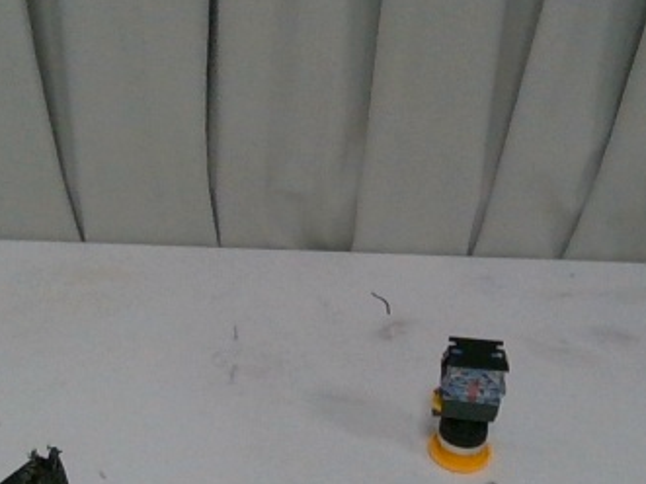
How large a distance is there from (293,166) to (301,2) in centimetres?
13.6

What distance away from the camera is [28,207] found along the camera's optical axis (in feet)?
2.217

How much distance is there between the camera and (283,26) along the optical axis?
23.33 inches

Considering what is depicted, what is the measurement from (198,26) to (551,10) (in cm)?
26.0

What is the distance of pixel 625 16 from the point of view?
601mm

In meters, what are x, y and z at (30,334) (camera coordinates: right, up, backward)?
(-0.220, -0.070, -0.574)

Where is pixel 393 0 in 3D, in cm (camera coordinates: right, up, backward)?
(5.1, 17.4, -57.9)

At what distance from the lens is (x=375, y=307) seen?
2.077ft

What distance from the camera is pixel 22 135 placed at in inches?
24.89

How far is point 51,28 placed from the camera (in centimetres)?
59.6

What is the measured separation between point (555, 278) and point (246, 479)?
0.364 m

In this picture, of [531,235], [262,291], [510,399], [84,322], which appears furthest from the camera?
[531,235]

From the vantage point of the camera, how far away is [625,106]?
2.057 feet

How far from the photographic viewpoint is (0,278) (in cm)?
64.6

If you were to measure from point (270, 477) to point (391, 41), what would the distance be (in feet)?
1.086

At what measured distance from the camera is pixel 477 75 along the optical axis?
2.012 ft

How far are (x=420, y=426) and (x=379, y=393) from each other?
0.041 m

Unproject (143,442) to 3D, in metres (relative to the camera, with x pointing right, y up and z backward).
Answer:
(-0.113, -0.126, -0.479)

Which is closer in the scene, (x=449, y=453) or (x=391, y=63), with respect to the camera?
(x=449, y=453)

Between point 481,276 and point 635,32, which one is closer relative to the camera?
point 635,32

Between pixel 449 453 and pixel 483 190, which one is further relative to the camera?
pixel 483 190

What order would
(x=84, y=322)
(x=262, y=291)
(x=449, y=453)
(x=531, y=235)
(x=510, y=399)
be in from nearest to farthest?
(x=449, y=453)
(x=510, y=399)
(x=84, y=322)
(x=262, y=291)
(x=531, y=235)
